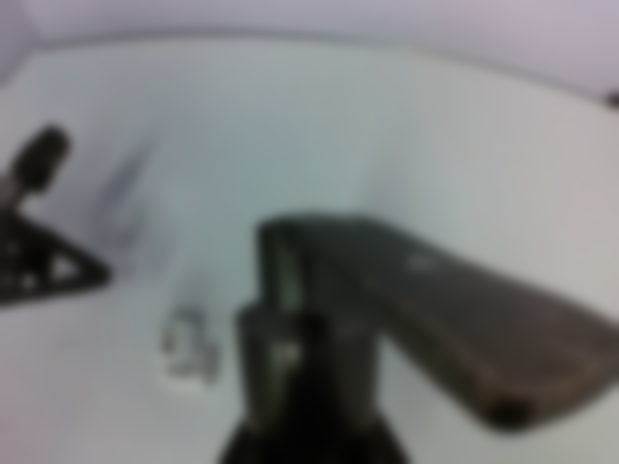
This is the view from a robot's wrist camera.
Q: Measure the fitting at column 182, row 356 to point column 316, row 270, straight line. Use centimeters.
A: 25.3 cm
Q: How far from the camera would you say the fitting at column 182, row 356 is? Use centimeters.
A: 28.1 cm
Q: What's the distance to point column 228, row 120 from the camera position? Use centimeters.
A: 41.0 cm
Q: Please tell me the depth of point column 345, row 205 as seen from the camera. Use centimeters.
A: 34.8 cm
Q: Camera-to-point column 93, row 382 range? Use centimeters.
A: 28.5 cm
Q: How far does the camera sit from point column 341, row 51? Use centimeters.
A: 45.4 cm
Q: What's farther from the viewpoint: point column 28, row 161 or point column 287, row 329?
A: point column 28, row 161
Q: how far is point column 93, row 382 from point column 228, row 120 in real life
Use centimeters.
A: 31.6 cm
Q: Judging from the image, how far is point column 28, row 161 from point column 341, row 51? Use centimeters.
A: 39.5 cm
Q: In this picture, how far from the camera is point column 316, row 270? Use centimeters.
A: 7.2 cm
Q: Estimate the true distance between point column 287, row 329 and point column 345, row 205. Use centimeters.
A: 28.5 cm
